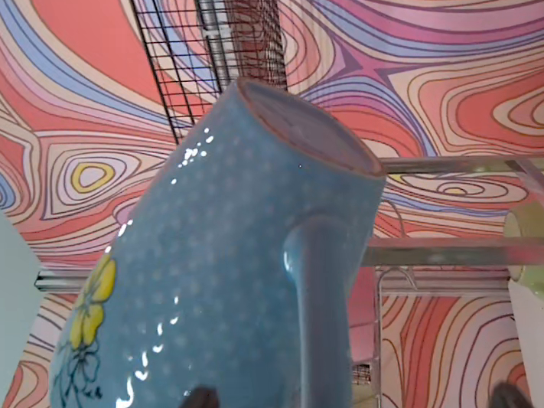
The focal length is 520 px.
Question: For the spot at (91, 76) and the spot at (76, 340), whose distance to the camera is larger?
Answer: The spot at (91, 76)

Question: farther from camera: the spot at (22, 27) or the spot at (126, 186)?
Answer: The spot at (126, 186)

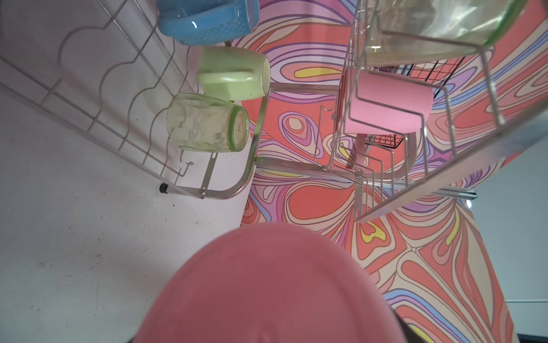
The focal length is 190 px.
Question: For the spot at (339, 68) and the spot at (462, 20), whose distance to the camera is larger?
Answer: The spot at (339, 68)

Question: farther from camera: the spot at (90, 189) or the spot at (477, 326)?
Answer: The spot at (477, 326)

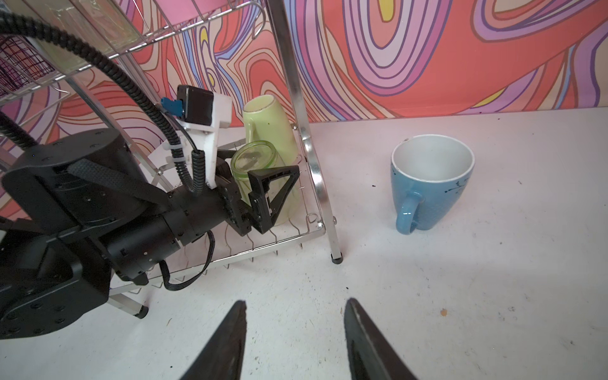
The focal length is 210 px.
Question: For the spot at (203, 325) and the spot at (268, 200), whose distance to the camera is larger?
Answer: The spot at (203, 325)

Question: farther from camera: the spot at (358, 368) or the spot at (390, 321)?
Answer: The spot at (390, 321)

